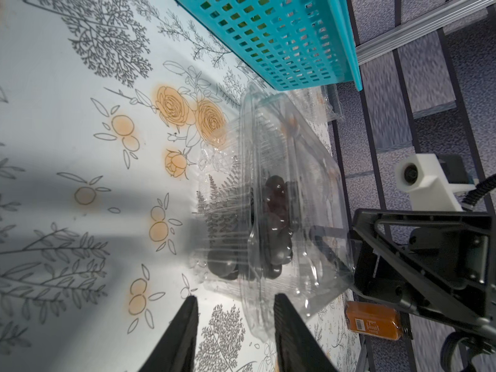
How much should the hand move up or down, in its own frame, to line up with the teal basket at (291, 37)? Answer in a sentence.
The up/down offset of the teal basket at (291, 37) from the tool axis, in the tool frame, is 11.5 cm up.
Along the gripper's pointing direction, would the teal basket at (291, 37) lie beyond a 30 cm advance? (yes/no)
No.
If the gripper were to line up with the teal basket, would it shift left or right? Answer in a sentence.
With respect to the fingers, the teal basket is located on the right.
